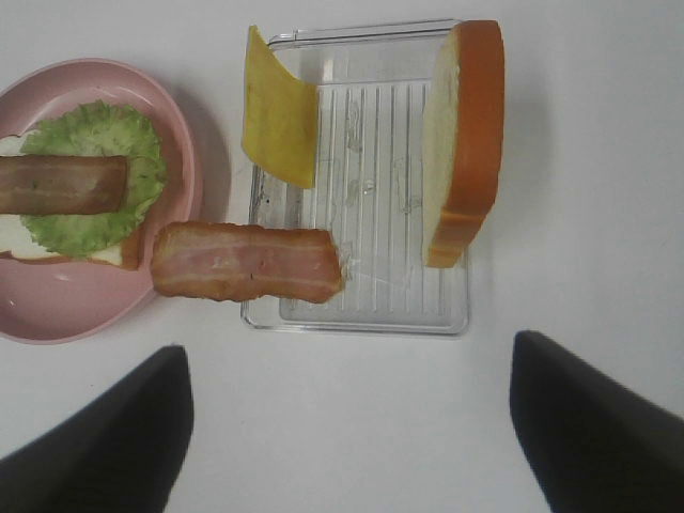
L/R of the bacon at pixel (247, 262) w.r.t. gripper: left
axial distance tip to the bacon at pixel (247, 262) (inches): 7.2
